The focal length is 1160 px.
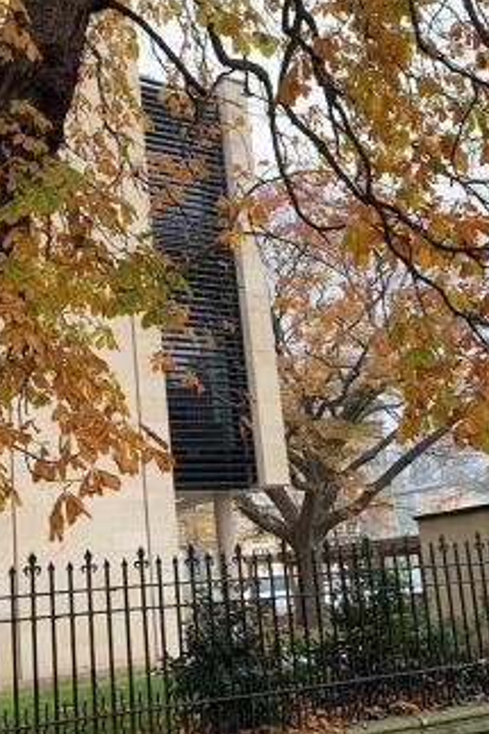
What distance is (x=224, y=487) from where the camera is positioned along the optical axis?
21.1m

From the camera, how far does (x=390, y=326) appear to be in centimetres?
759

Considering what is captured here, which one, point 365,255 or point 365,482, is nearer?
point 365,255

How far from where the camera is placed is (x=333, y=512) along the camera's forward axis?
29.5 meters

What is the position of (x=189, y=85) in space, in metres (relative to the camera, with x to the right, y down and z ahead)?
(-0.48, -2.49, 10.13)

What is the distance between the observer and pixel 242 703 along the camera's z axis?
8.63 metres

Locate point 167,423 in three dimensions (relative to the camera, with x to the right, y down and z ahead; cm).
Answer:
(-130, 95, 1944)

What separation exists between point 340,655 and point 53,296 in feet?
13.1

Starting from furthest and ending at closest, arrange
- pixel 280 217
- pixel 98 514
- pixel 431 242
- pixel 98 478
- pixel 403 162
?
pixel 280 217, pixel 98 514, pixel 403 162, pixel 431 242, pixel 98 478

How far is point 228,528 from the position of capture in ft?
73.3

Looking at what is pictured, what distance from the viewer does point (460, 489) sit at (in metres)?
71.8

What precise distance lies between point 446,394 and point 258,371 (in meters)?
15.4

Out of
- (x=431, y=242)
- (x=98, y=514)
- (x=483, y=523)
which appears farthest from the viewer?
(x=98, y=514)

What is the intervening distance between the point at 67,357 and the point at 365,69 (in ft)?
10.1

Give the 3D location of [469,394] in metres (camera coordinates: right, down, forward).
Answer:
(1.33, 0.16, 6.85)

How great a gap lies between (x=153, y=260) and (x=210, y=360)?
1338 cm

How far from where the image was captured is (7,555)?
1673 cm

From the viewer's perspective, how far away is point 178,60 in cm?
1023

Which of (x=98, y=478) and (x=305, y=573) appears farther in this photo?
(x=305, y=573)

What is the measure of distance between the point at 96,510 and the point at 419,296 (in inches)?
440

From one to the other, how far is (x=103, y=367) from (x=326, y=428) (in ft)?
63.9

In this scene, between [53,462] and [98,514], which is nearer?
[53,462]

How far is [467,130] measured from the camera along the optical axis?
8478 millimetres
